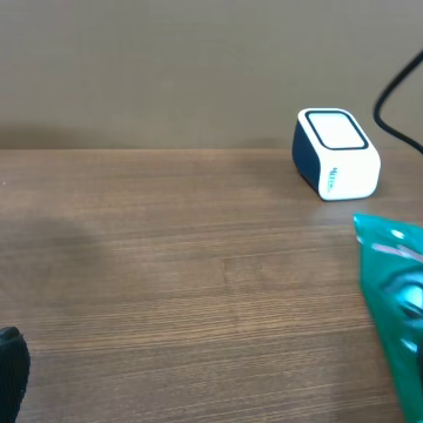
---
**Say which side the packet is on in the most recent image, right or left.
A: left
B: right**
B

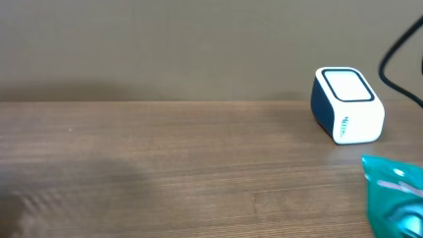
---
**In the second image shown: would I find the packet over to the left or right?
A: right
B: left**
A

